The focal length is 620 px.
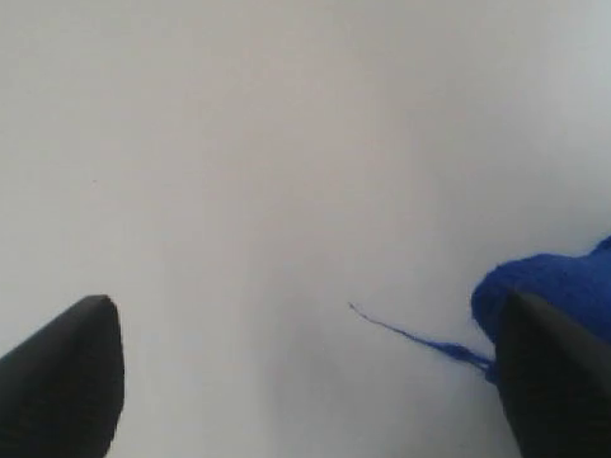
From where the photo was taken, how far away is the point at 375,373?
198 mm

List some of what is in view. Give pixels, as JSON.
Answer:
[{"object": "loose blue thread", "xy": [405, 334]}]

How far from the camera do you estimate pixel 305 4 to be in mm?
261

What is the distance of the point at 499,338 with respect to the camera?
12.2 centimetres

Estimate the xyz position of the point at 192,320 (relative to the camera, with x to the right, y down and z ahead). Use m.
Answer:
(-0.037, 0.030, 0.207)

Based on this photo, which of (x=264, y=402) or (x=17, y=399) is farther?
(x=264, y=402)

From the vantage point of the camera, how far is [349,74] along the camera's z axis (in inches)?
9.61

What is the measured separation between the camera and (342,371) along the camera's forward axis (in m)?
0.199

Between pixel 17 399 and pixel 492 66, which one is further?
pixel 492 66

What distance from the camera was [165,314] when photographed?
208 millimetres

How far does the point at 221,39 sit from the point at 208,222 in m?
0.083

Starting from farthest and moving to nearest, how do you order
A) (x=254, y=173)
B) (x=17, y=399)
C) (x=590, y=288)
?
1. (x=254, y=173)
2. (x=590, y=288)
3. (x=17, y=399)

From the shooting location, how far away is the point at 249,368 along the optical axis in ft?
0.658

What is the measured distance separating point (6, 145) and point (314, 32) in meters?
0.129

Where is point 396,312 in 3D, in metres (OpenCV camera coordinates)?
(0.029, 0.027, 0.205)

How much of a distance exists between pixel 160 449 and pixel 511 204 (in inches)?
5.43

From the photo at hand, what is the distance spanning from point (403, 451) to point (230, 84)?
0.478 ft

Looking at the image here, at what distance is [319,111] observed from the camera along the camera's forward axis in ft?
0.780
